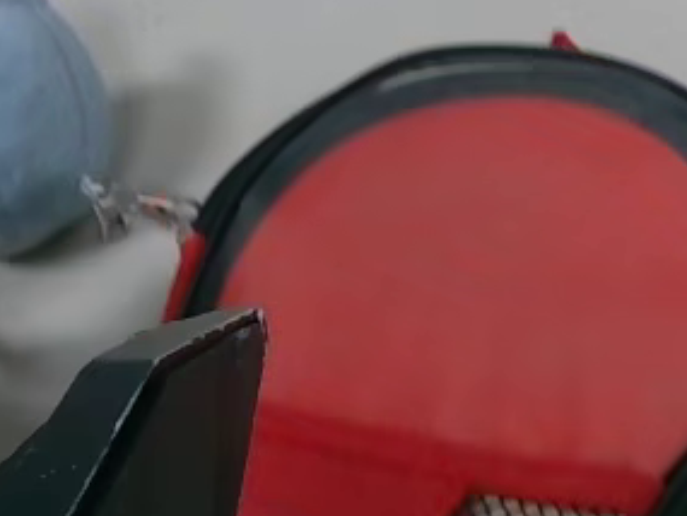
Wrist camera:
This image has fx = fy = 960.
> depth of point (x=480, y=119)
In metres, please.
0.31 metres
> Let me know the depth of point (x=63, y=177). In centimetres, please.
32 centimetres
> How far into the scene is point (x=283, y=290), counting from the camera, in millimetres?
281 millimetres
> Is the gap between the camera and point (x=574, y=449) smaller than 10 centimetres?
nope
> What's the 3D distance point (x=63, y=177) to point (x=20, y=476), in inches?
10 inches
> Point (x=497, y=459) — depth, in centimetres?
23 centimetres
